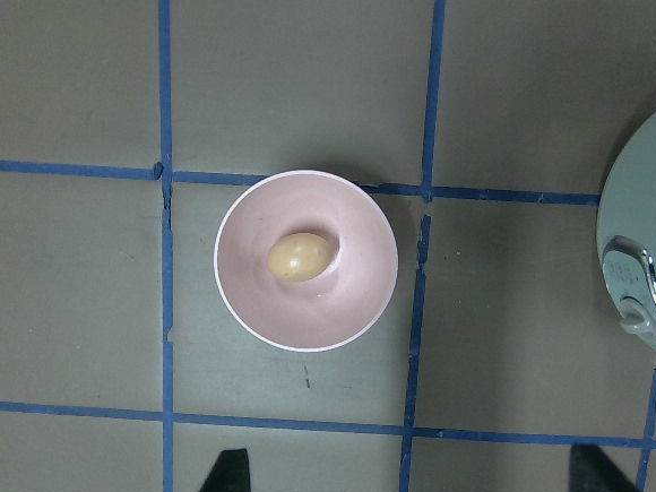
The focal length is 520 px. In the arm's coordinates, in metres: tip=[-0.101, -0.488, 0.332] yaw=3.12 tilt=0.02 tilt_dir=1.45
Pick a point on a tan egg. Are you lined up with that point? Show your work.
Tan egg: pixel (300, 257)
Going straight down, the gripper lands at: (382, 297)
Gap right in the picture ~ -0.071 m
Gap up in the picture ~ 0.033 m
Picture right, in the arm's axes = (cos(yaw), sin(yaw)) = (cos(3.12), sin(3.12)) = (-1.000, 0.022)
Picture up, in the arm's axes = (-sin(yaw), cos(yaw)) = (-0.022, -1.000)
Move = gap right * picture right + gap up * picture up = -0.071 * (-1.000, 0.022) + 0.033 * (-0.022, -1.000) = (0.070, -0.035) m
New position = tip + move = (-0.101, -0.488) + (0.070, -0.035) = (-0.031, -0.523) m
Length of the move = sqrt(0.070**2 + (-0.035)**2) = 0.078 m
Lined up (within 0.02 m)? 0.078 >= 0.02, so no
